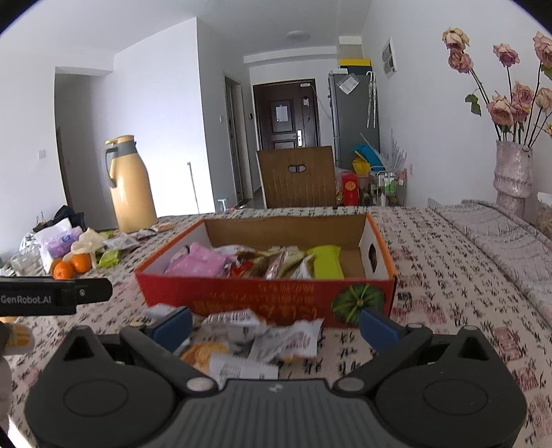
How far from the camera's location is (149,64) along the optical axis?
227.3 cm

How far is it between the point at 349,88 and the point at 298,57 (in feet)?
6.31

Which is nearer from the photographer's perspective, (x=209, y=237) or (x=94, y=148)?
(x=209, y=237)

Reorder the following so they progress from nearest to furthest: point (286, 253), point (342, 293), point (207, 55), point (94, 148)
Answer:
point (342, 293) < point (286, 253) < point (207, 55) < point (94, 148)

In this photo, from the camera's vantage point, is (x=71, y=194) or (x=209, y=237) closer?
(x=209, y=237)

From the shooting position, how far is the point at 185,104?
8.109 ft

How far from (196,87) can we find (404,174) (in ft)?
7.75

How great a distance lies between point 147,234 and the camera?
65.8cm

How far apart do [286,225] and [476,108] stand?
2.021 feet

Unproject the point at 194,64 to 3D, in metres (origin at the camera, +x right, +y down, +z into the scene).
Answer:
(-0.944, -2.096, 2.255)

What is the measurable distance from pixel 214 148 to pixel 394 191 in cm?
211.7

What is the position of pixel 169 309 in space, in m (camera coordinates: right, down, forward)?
(-0.123, 0.069, 0.272)

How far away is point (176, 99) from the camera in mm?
2453

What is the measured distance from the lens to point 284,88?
13.466 feet

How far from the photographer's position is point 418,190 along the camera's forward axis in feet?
5.29

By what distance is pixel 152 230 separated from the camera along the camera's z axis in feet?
2.26

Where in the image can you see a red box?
(262, 293)

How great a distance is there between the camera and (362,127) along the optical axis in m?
2.71
